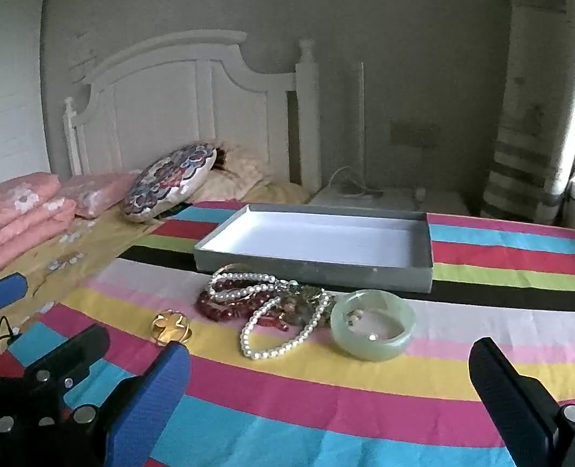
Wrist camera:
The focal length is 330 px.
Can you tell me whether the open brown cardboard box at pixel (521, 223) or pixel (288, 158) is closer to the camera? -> No open brown cardboard box in view
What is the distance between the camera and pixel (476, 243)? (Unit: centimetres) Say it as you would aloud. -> Forty-three centimetres
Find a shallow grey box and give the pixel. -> (318, 269)
